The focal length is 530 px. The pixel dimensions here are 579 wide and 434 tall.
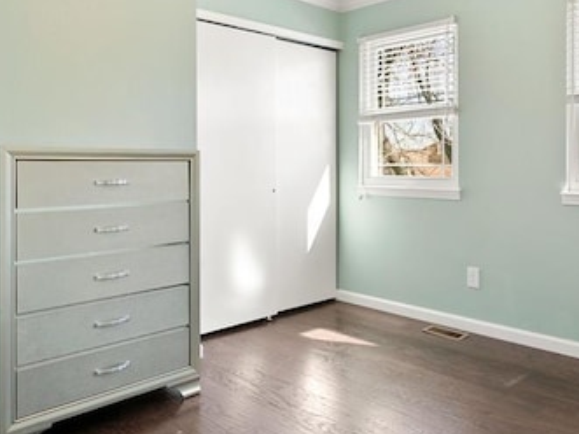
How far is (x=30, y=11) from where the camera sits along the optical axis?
2.46 m

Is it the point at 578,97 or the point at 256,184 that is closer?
the point at 578,97

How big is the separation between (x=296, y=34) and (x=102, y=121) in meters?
1.69

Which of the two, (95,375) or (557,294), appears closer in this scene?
(95,375)

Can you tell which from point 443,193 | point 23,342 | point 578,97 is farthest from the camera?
point 443,193

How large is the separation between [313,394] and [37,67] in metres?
2.00

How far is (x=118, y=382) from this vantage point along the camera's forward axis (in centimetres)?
241

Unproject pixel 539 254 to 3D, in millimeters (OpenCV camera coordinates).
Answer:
(1491, 221, 2995)

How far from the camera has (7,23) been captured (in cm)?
241

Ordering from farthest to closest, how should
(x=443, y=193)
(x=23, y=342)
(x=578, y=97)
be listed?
(x=443, y=193), (x=578, y=97), (x=23, y=342)

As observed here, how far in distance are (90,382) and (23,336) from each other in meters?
0.34

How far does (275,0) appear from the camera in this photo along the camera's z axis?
3.67 m

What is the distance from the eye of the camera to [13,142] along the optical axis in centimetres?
248

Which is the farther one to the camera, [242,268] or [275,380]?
[242,268]

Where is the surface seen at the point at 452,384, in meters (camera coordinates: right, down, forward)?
(0.83, 0.84, 2.66)

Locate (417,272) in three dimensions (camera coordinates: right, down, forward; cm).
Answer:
(92, 38, 370)

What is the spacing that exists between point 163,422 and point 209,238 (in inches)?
50.7

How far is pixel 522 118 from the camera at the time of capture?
3001 mm

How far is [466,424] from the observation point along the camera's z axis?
2254 millimetres

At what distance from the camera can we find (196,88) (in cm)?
319

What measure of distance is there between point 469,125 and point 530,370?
1.51 meters

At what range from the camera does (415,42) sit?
3.59 meters

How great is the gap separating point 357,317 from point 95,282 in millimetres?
2048
